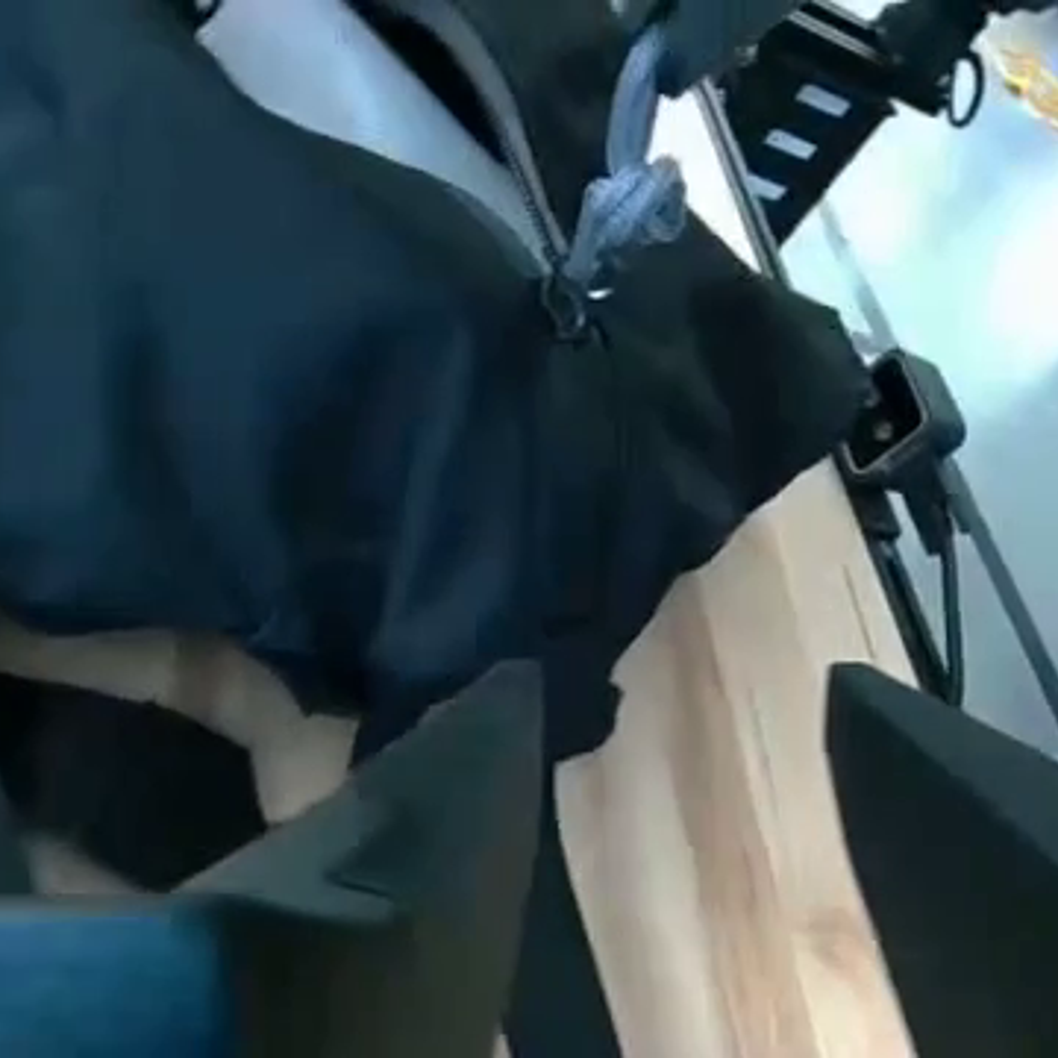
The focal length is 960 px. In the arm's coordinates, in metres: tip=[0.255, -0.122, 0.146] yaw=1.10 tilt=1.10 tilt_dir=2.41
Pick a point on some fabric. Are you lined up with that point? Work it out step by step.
Fabric: at (95, 351)
Going straight down, the gripper lands at: (347, 1004)
Error right in the picture ≈ -0.086 m
Error up in the picture ≈ 0.088 m
Picture right, in the arm's axes = (cos(yaw), sin(yaw)) = (cos(1.10), sin(1.10)) = (0.454, 0.891)
Picture up, in the arm's axes = (-sin(yaw), cos(yaw)) = (-0.891, 0.454)
Move = error right × picture right + error up × picture up = -0.086 × (0.454, 0.891) + 0.088 × (-0.891, 0.454) = (-0.117, -0.037) m
New position = tip + move = (0.255, -0.122) + (-0.117, -0.037) = (0.138, -0.159) m
Distance to move = √((-0.117)² + (-0.037)²) = 0.123 m
Lined up (within 0.02 m)? 0.123 ≥ 0.02, so no
